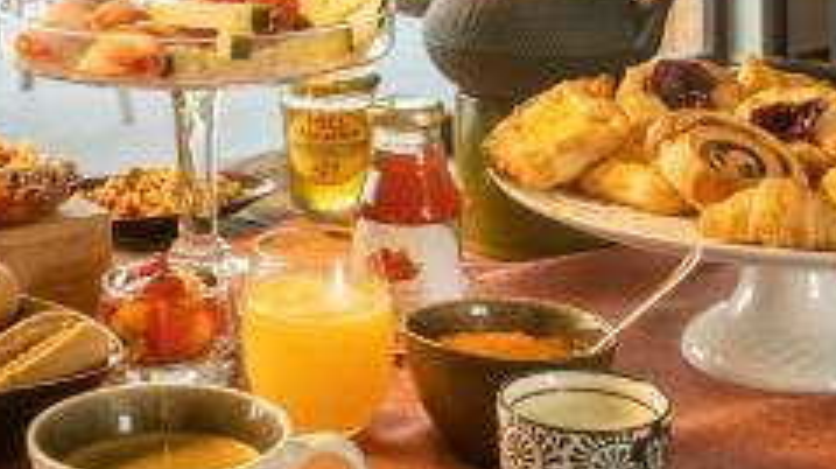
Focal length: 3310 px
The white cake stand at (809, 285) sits 1.63 m from the camera.
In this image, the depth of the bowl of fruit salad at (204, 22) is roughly 1.71 m.
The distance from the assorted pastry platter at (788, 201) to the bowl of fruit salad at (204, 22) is 0.33 m.
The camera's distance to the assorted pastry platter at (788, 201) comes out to 1.56 m.
